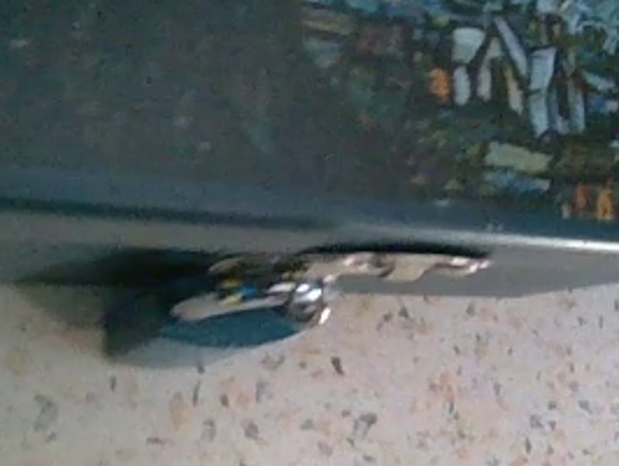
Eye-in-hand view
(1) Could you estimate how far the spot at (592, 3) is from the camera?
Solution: Around 98 millimetres.
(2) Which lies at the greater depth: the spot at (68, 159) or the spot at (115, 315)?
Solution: The spot at (115, 315).
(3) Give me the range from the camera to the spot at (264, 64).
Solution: I'd estimate 77 millimetres.
